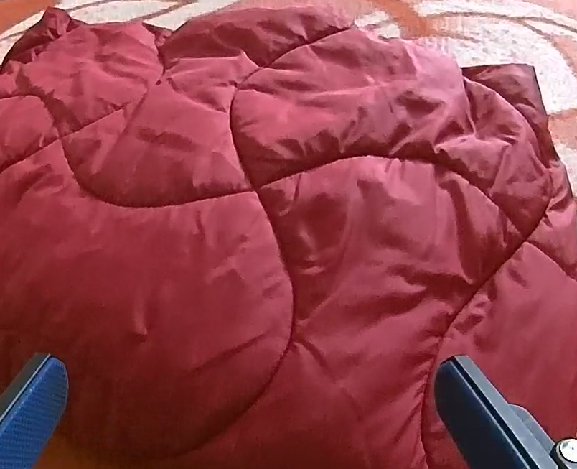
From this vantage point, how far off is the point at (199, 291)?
6.9 in
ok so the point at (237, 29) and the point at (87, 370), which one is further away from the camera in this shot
The point at (237, 29)
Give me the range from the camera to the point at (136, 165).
8.2 in
